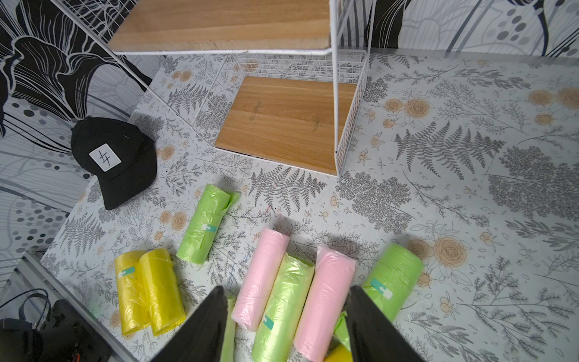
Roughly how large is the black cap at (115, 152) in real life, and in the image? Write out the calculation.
Real size ≈ 20.1 cm
Opposite edges: (94, 117), (140, 192)
Size in the image = √((140 − 94)² + (192 − 117)²) = 88 px
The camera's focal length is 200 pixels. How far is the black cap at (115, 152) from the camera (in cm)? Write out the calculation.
Depth = focal length × real size ÷ size in the image = 200 × 20.1 ÷ 88 = 45.7 cm
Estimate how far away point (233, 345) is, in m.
0.335
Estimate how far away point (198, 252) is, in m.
0.367
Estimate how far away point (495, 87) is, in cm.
35.1
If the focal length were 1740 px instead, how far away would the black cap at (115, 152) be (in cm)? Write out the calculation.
Depth = focal length × real size ÷ size in the image = 1740 × 20.1 ÷ 88 = 397.4 cm
